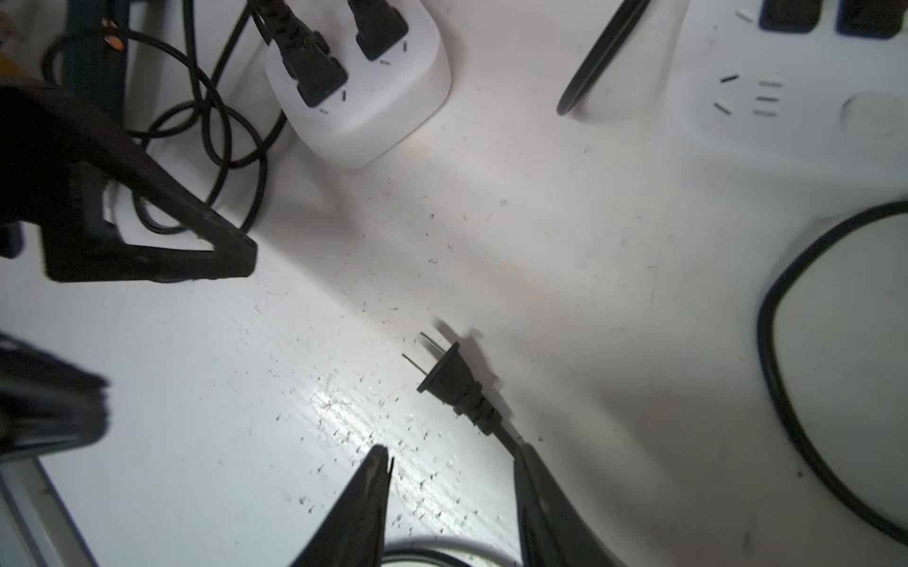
how much the gripper must go left-right, up-down and front-back for touching the black plug seen at x=383, y=26?
To land the fingertips on the black plug seen at x=383, y=26, translate the gripper 3.7 cm left, 12.4 cm up and 14.0 cm forward.
how much the gripper must go left-right, up-down and front-back for touching the white power strip seen at x=395, y=89?
To land the fingertips on the white power strip seen at x=395, y=89, translate the gripper 3.2 cm left, 9.7 cm up and 13.1 cm forward.
